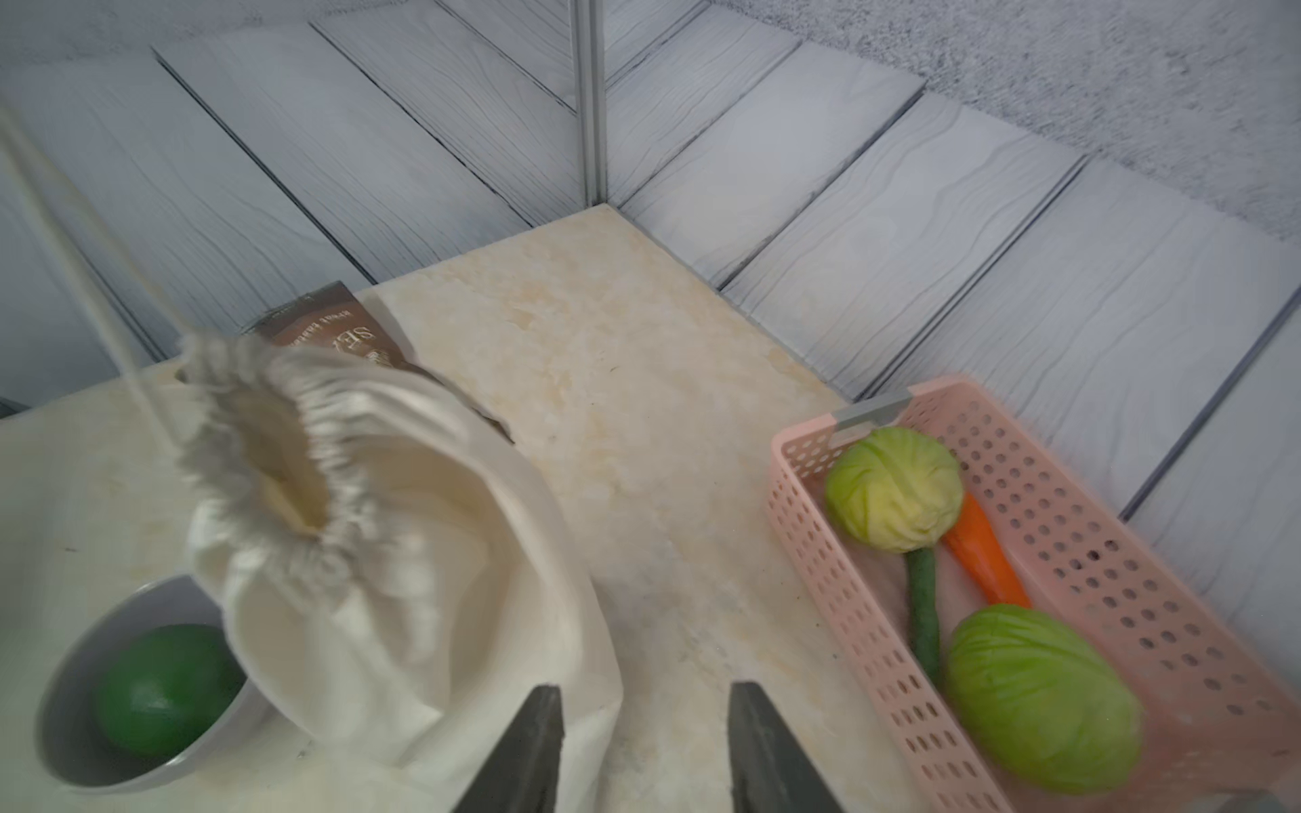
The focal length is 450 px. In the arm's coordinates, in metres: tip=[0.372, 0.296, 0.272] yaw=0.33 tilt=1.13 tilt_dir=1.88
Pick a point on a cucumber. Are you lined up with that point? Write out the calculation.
Cucumber: at (923, 619)
Where the gripper would land if lowered straight down: (628, 775)
Error right in the picture ≈ 0.210 m
Error up in the picture ≈ 0.086 m
Picture right, in the arm's axes = (cos(yaw), sin(yaw)) = (cos(0.33), sin(0.33)) = (0.946, 0.324)
Picture up, in the arm's axes = (-sin(yaw), cos(yaw)) = (-0.324, 0.946)
Move = error right × picture right + error up × picture up = 0.210 × (0.946, 0.324) + 0.086 × (-0.324, 0.946) = (0.171, 0.149) m
New position = tip + move = (0.372, 0.296) + (0.171, 0.149) = (0.543, 0.445) m
Distance to move = √(0.171² + 0.149²) = 0.227 m
Lined up (within 0.02 m)? 0.227 ≥ 0.02, so no
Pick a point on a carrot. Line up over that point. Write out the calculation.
Carrot: at (973, 543)
Where the gripper would land if lowered straight down: (628, 775)
Error right in the picture ≈ 0.268 m
Error up in the picture ≈ 0.141 m
Picture right, in the arm's axes = (cos(yaw), sin(yaw)) = (cos(0.33), sin(0.33)) = (0.946, 0.324)
Picture up, in the arm's axes = (-sin(yaw), cos(yaw)) = (-0.324, 0.946)
Move = error right × picture right + error up × picture up = 0.268 × (0.946, 0.324) + 0.141 × (-0.324, 0.946) = (0.208, 0.220) m
New position = tip + move = (0.372, 0.296) + (0.208, 0.220) = (0.580, 0.516) m
Distance to move = √(0.208² + 0.220²) = 0.303 m
Lined up already (within 0.02 m)? 0.303 ≥ 0.02, so no
